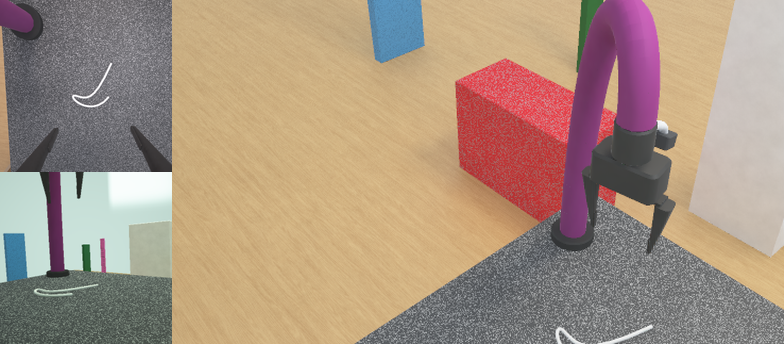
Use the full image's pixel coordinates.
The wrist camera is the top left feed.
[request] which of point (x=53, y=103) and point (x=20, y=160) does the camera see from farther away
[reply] Point (x=20, y=160).
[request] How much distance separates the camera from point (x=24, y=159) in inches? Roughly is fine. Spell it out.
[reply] Nineteen inches.
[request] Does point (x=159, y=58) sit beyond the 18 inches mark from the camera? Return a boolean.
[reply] False
